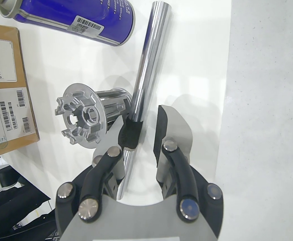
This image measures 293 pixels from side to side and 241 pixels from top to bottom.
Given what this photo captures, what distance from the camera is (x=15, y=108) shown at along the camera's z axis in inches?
10.49

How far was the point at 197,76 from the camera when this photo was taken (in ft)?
0.375

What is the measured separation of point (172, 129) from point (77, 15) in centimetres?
10.4

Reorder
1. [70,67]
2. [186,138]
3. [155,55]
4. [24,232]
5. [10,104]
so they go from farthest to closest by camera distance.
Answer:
[24,232] > [10,104] > [70,67] > [155,55] > [186,138]

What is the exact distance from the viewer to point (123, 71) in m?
0.147

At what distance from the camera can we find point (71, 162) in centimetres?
26.0

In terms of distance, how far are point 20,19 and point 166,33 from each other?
105 mm

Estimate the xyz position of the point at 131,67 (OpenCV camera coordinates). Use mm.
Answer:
(-17, -53, 142)

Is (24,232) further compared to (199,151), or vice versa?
(24,232)

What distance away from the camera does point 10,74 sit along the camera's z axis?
0.248 m

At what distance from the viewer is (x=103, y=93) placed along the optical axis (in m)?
0.132

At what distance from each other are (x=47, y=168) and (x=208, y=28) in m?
0.417

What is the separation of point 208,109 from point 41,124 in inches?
12.52

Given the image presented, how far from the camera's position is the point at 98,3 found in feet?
0.304

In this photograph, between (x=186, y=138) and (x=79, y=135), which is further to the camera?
(x=79, y=135)

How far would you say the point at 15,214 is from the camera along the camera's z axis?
2.605 ft

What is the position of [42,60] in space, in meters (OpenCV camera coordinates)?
(-0.177, -0.098, 0.217)
